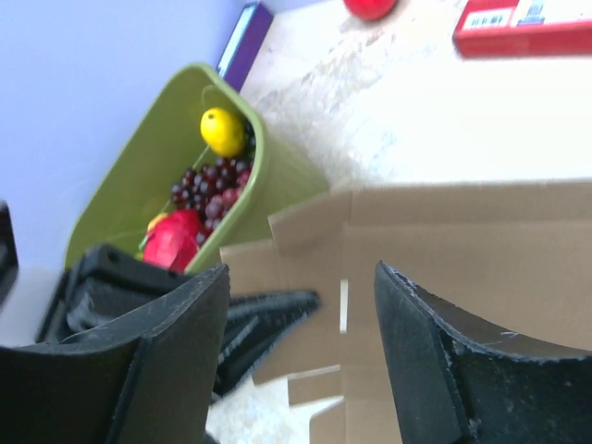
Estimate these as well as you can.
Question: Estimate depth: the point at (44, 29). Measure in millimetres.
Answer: 488

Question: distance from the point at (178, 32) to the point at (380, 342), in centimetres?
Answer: 62.5

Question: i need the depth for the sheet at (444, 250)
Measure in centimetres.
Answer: 19.0

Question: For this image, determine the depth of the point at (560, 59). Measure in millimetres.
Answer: 363

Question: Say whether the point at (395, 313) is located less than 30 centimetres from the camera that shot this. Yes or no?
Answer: Yes.

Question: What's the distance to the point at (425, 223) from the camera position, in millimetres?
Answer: 181

